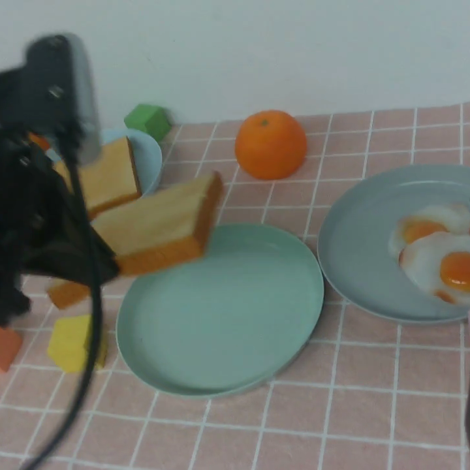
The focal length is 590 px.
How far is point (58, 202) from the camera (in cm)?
34.3
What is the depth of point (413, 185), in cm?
57.8
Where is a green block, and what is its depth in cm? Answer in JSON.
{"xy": [147, 121], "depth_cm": 71.6}
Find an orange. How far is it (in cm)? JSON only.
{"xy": [270, 143], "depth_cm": 59.4}
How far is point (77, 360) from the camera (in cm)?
50.6
